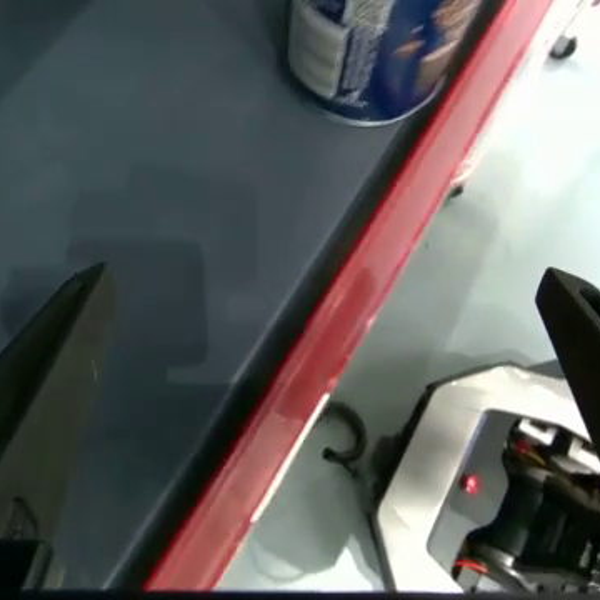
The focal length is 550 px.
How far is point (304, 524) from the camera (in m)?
1.040
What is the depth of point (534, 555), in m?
0.919
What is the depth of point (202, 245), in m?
0.203
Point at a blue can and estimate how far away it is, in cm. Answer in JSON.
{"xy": [374, 47], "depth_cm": 18.0}
